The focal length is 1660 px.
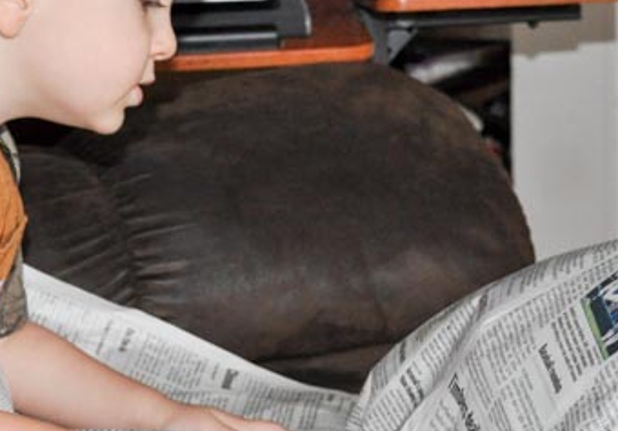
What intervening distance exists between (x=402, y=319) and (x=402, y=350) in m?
0.18

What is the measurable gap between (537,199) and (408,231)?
1.29 meters

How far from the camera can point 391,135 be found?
144 centimetres

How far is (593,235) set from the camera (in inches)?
101

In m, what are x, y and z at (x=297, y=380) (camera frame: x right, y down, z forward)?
(-0.01, 0.13, 1.34)

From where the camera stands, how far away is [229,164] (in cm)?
139

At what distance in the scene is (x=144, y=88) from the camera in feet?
4.95

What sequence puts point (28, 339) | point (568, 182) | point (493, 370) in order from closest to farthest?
point (493, 370) < point (28, 339) < point (568, 182)

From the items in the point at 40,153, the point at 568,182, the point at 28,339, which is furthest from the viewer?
the point at 568,182

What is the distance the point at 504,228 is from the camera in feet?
4.56

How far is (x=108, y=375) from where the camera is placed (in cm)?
121

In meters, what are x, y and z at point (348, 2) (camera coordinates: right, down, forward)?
(0.04, -0.23, 1.78)

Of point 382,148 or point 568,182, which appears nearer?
point 382,148

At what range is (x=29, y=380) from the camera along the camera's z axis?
122 centimetres

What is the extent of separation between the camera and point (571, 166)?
2.57 m

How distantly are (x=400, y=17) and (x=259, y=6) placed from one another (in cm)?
18

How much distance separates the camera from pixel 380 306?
4.37 feet

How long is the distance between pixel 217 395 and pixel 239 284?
113 millimetres

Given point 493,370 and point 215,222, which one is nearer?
point 493,370

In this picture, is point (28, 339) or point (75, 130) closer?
point (28, 339)

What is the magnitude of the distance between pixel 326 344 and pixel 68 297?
21cm

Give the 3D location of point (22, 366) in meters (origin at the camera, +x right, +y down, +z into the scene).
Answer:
(-0.21, 0.11, 1.22)

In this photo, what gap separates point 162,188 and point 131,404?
0.77 feet
